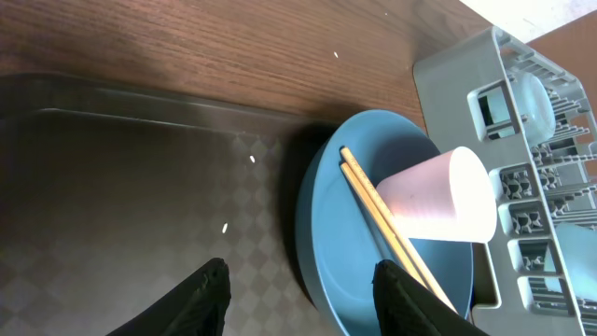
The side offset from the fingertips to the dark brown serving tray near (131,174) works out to 9.9 centimeters to the left.
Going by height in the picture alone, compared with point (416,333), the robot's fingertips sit higher.
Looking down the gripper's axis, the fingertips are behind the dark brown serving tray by 8.7 centimeters.
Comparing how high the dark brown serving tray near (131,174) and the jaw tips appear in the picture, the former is higher.
